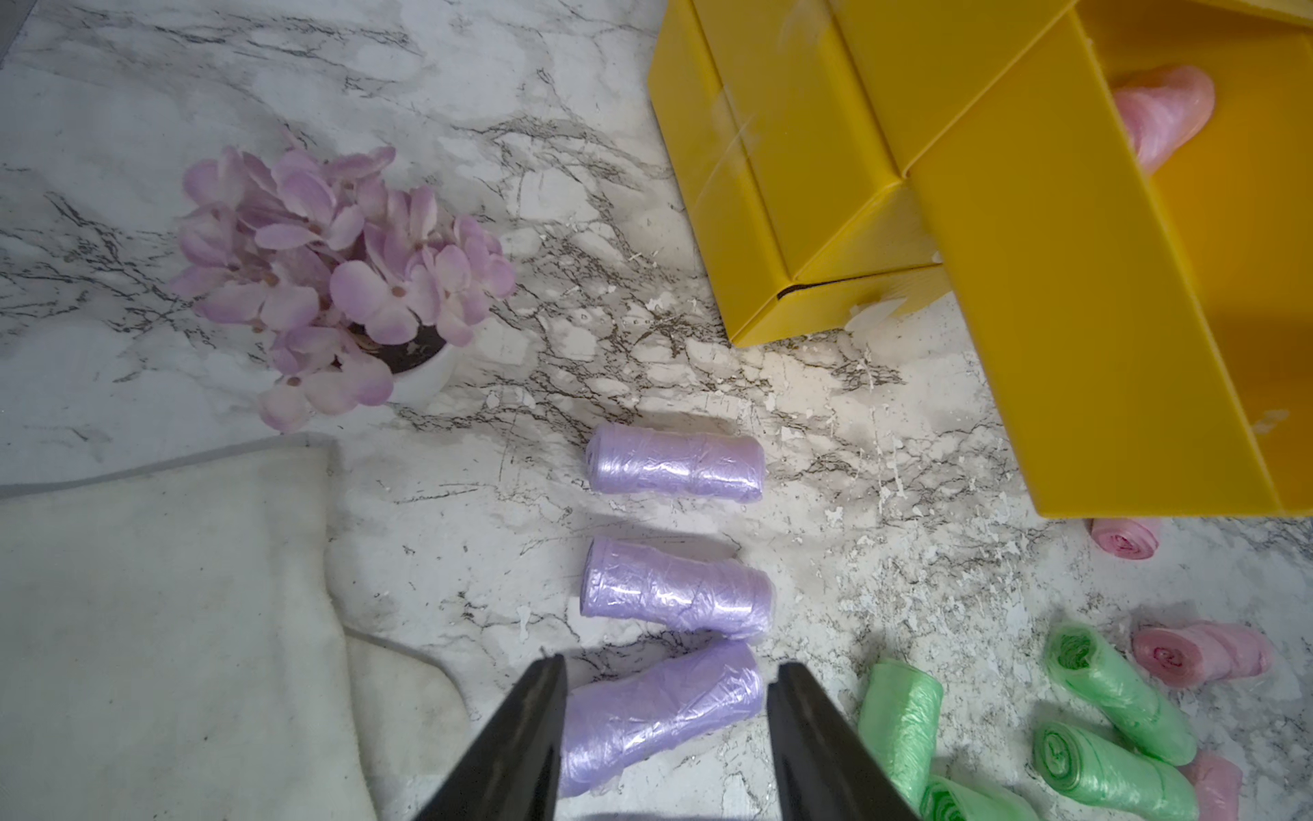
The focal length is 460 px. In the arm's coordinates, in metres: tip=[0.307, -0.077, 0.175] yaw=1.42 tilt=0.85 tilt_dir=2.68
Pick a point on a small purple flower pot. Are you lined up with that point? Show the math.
Small purple flower pot: pixel (340, 284)
Going straight down, the gripper lands at: (562, 622)
Offset right in the image: about -0.092 m
Offset up in the image: about 0.103 m
Image right, in the arm's axes = (cos(yaw), sin(yaw)) = (cos(1.42), sin(1.42)) = (0.150, 0.989)
Image up, in the arm's axes = (-sin(yaw), cos(yaw)) = (-0.989, 0.150)
Move = offset right * image right + offset up * image up = -0.092 * (0.150, 0.989) + 0.103 * (-0.989, 0.150) = (-0.116, -0.076) m
New position = tip + move = (0.307, -0.077) + (-0.116, -0.076) = (0.191, -0.153) m
Length of the move = sqrt((-0.116)^2 + (-0.076)^2) = 0.139 m
Lined up (within 0.02 m)? 0.139 >= 0.02, so no
